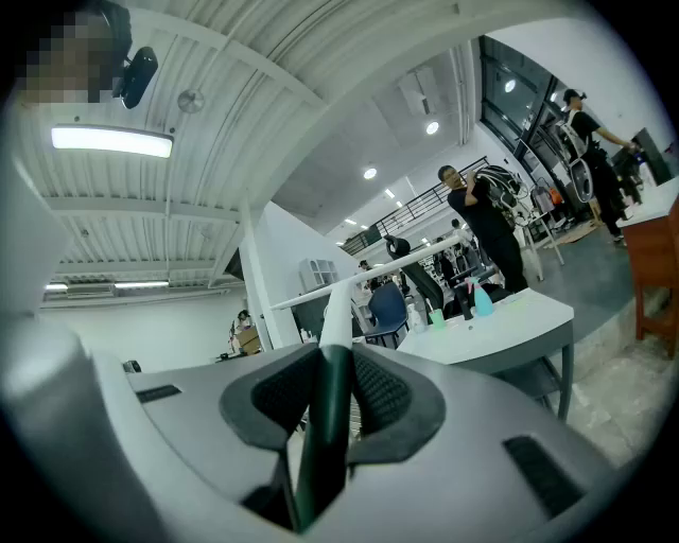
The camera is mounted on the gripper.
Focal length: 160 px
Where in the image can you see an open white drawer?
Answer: not found
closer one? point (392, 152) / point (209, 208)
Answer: point (209, 208)
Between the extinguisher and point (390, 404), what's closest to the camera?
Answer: not in this picture
